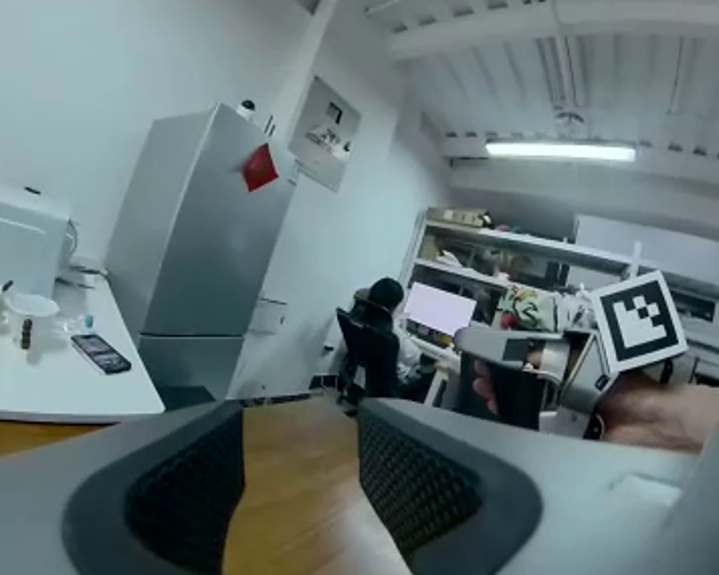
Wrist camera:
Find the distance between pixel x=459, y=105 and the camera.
Approx. 105.0 inches
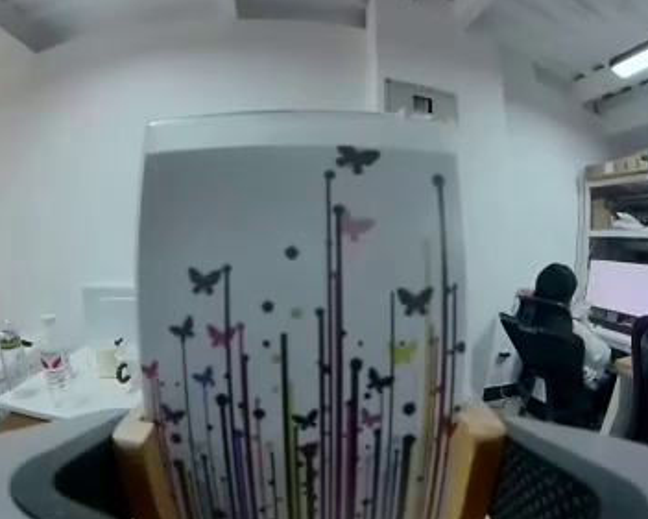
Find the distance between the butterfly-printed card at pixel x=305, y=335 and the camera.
Approx. 2.9 inches
